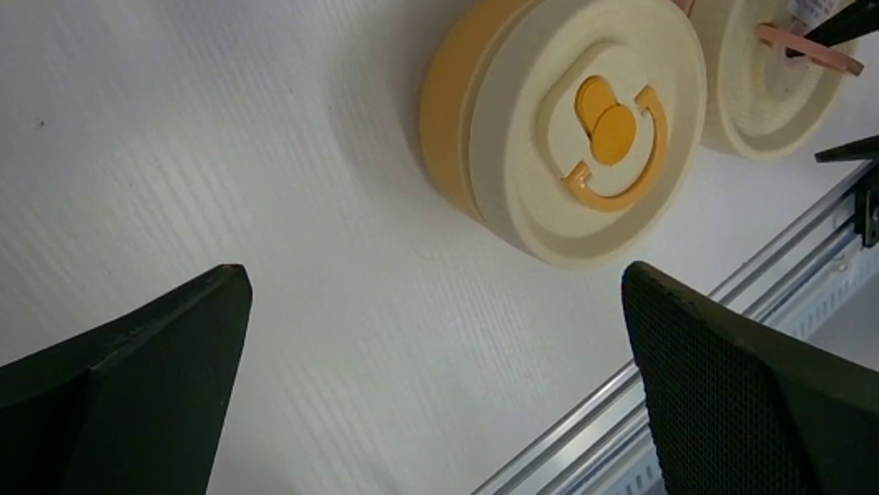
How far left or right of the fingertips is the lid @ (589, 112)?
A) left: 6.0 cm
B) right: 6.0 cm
B
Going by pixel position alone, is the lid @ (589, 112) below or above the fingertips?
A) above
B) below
A
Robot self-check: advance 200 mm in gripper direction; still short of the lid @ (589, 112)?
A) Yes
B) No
B
